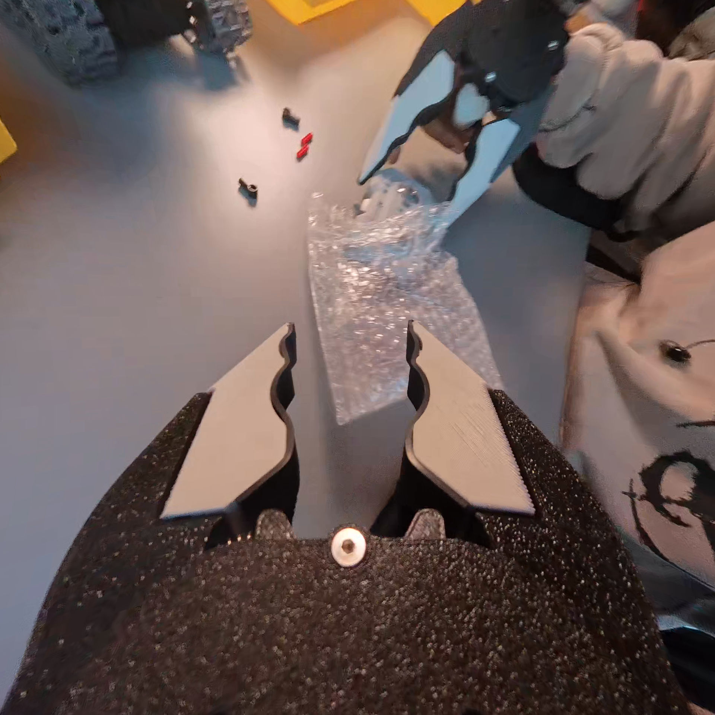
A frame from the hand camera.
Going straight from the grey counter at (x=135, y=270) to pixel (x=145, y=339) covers 47mm.
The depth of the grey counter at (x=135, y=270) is 191mm.
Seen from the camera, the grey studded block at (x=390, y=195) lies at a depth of 247mm.
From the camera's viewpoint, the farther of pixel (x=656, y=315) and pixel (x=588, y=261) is pixel (x=588, y=261).
